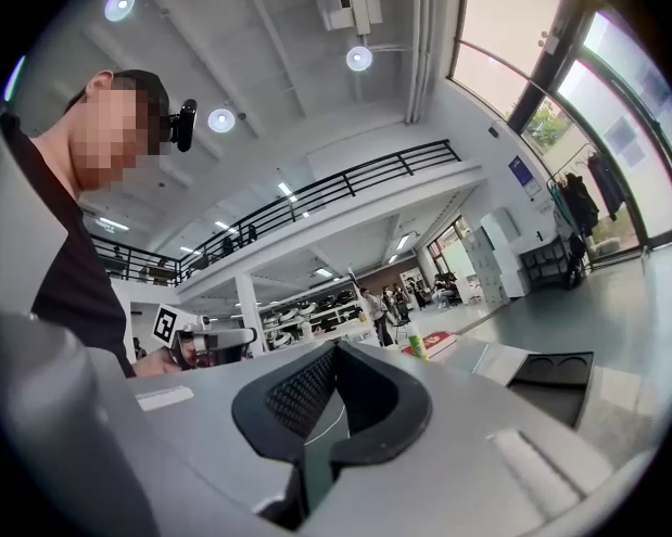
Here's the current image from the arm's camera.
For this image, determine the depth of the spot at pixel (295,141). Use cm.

354

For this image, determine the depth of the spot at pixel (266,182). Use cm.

501

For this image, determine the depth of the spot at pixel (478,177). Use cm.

229

